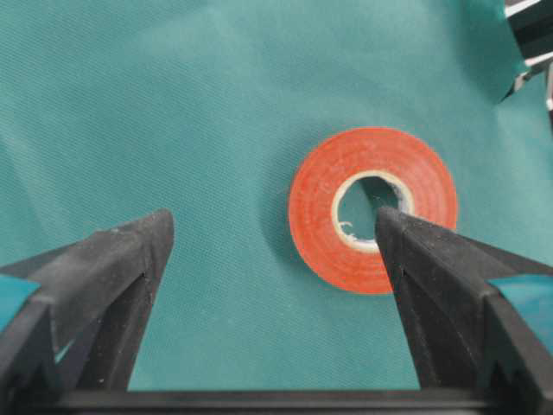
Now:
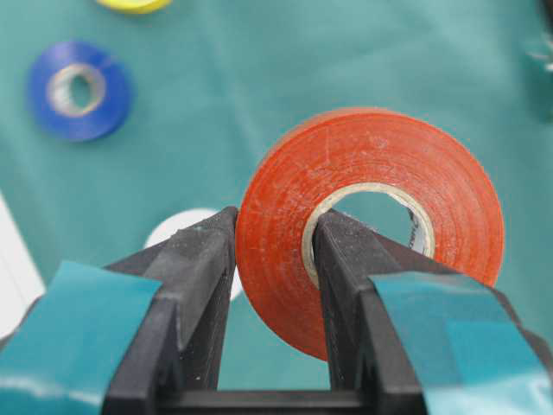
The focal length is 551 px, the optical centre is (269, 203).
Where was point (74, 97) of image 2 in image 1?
out of view
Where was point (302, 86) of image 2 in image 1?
[103, 62]
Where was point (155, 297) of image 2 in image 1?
on the gripper
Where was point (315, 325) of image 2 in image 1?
moved
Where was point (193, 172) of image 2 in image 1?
out of view
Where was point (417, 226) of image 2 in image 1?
moved
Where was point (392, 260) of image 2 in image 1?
on the gripper
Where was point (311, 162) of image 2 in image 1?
moved
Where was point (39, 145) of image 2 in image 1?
out of view
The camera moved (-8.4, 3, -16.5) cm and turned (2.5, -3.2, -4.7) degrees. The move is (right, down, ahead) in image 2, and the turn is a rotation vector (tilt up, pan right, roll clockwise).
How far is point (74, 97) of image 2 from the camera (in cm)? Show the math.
In image 1: out of view, so can't triangulate
Depth by eye ~ 43.1 cm
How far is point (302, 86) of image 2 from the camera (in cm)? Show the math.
In image 1: (103, 62)
Lens distortion: small
Corrected for the turn = (103, 62) rotated by (-2.5, 3.2, 4.7) degrees = (148, 78)
Disparity in x = 148 - 302 = -154 px
Pixels from centre = 148 - 269 = -121 px
Depth = (focal length * move right - pixels from centre * move ahead) / disparity = (551 * (-8.4) - (-121) * (-16.5)) / (-154) = (-4628.4 - 1996.5) / (-154) = -6624.9 / (-154) = 43.0 cm
